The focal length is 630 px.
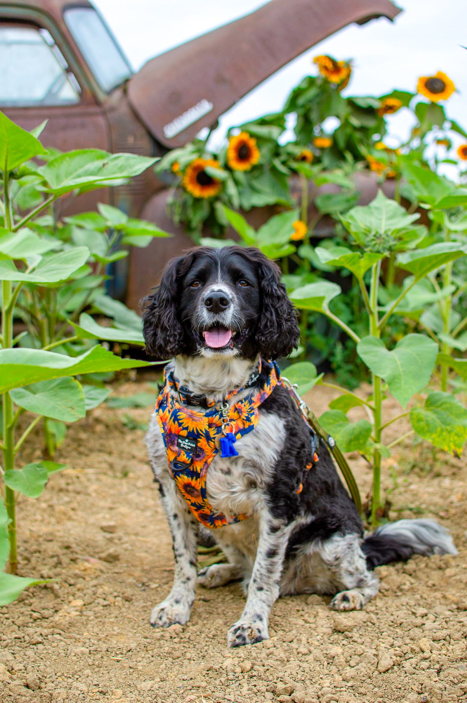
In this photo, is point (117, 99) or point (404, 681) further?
point (117, 99)

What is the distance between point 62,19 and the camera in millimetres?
5074

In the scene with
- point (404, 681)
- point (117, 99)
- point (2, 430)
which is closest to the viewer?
point (404, 681)

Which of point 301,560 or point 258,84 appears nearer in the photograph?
point 301,560

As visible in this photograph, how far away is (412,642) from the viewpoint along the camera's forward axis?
221 centimetres

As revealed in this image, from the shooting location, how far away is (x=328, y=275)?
5.68 metres

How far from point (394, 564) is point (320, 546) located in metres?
0.49

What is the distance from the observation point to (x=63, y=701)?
1891mm

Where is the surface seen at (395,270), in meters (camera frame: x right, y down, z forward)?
(1.38, -0.69, 5.32)

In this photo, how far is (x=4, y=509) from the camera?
1.39 meters

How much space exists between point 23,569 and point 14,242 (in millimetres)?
1653

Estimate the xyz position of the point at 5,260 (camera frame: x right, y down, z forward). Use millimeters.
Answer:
(-747, -300, 2057)

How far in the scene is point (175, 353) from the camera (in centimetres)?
241

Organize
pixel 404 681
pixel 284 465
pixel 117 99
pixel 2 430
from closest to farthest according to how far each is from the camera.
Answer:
1. pixel 404 681
2. pixel 284 465
3. pixel 2 430
4. pixel 117 99

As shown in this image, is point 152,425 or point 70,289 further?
point 70,289

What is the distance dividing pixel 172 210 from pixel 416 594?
142 inches

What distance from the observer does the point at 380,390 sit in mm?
2986

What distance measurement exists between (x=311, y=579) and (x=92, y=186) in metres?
1.87

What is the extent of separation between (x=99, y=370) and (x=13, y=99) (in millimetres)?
4374

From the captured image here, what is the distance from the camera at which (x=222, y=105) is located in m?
5.33

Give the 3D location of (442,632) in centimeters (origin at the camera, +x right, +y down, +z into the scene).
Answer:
(75, 101, 226)

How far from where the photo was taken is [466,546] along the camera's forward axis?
295 cm

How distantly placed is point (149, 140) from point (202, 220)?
844 millimetres
